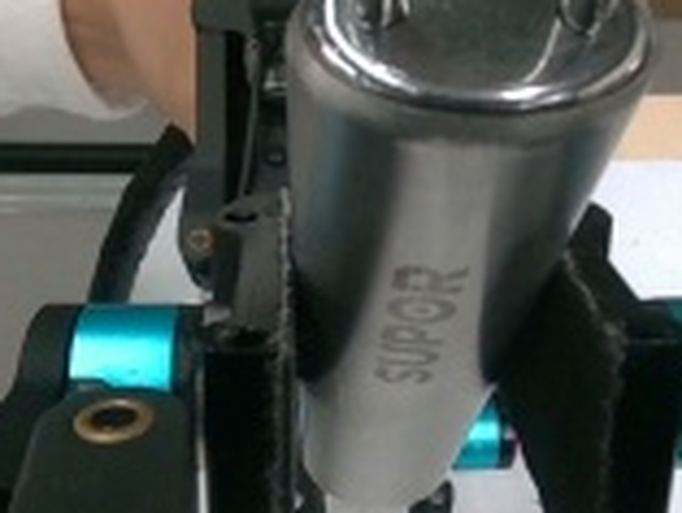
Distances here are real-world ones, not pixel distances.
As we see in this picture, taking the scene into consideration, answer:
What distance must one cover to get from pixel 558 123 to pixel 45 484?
45 mm

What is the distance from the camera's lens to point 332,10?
0.075 meters

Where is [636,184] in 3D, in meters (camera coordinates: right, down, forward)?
(0.180, -0.044, 0.585)

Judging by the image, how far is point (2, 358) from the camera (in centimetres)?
130.6

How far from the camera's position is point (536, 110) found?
0.230ft

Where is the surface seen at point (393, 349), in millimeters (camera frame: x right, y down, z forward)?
(5, 9, 93)

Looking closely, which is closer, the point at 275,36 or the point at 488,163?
the point at 488,163

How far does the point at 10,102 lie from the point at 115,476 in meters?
0.300

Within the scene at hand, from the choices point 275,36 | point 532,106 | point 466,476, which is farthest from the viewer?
point 466,476

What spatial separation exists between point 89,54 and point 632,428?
0.265m

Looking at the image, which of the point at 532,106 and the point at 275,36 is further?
the point at 275,36

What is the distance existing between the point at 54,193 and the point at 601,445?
5.075 ft

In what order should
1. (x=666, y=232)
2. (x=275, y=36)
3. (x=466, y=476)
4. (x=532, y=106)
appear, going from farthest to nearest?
(x=666, y=232)
(x=466, y=476)
(x=275, y=36)
(x=532, y=106)

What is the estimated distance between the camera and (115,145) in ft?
5.253

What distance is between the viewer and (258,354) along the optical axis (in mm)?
79

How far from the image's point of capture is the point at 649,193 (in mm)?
578

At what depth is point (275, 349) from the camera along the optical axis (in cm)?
8.0

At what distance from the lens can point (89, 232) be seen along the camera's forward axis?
1488mm

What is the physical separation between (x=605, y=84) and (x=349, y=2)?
2.1 centimetres

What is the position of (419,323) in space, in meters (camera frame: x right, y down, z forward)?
(0.007, 0.006, 0.089)

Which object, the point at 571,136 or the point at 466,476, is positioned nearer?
the point at 571,136

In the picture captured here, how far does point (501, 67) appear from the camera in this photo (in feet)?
0.234

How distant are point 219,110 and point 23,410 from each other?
137 millimetres
